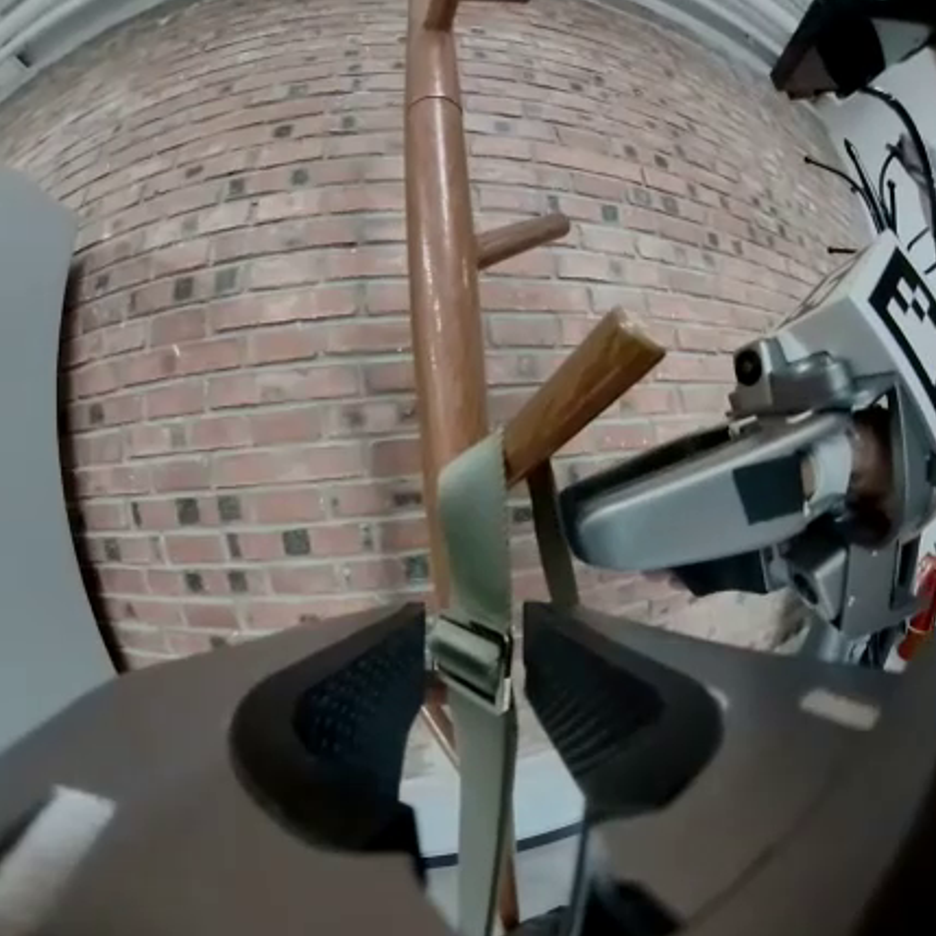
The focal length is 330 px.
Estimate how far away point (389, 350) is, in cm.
45.4
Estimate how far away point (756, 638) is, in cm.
64.5
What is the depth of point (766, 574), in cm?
12.7
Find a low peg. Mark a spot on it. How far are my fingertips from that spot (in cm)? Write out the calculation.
Where the fingertips would meet: at (501, 601), depth ≈ 11.0 cm
Low peg: at (588, 393), depth ≈ 7.7 cm
Ahead = object depth - fingertip depth = 7.7 - 11.0 = -3.3 cm
Right of the fingertips ≈ 1.9 cm
Down from the fingertips ≈ -6.7 cm
Straight-line distance = √(ahead² + right² + down²) = √((-3.3)² + 1.9² + (-6.7)²) = 7.7 cm
